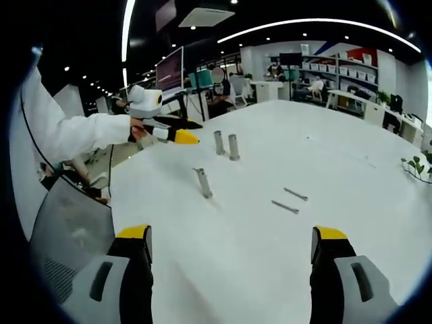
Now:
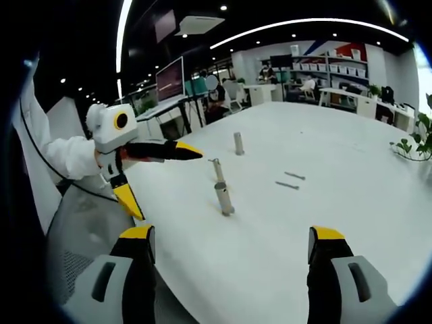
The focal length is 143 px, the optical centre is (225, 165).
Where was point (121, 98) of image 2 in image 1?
[126, 87]
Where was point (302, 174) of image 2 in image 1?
[304, 193]
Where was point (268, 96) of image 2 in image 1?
[274, 93]
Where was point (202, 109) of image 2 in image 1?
[205, 102]
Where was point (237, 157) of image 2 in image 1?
[230, 162]
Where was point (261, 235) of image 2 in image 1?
[243, 268]
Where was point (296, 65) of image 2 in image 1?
[305, 65]
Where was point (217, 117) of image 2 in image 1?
[220, 112]
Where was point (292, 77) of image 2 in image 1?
[300, 76]
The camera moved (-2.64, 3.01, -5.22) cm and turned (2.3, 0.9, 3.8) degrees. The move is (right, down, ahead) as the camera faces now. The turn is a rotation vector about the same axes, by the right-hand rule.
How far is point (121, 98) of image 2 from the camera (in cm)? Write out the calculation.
Same point in image 1: (126, 87)
Lens distortion: too large to triangulate
Estimated depth ~ 376.1 cm
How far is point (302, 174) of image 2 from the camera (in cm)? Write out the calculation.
Same point in image 1: (304, 193)
Lens distortion: too large to triangulate
Estimated depth ~ 29.4 cm
